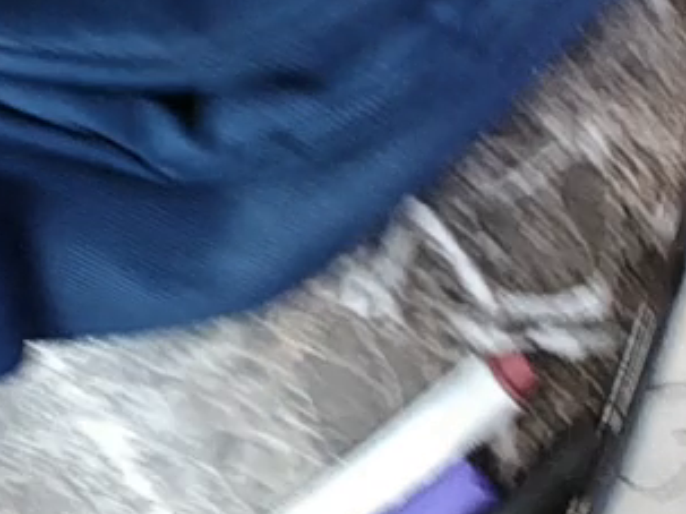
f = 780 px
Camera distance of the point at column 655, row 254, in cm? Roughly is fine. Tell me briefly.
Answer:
16 cm.
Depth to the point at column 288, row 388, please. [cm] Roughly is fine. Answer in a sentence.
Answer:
I'd say 17 cm.
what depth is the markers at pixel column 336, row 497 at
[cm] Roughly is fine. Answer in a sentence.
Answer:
The markers at pixel column 336, row 497 sit about 16 cm away.
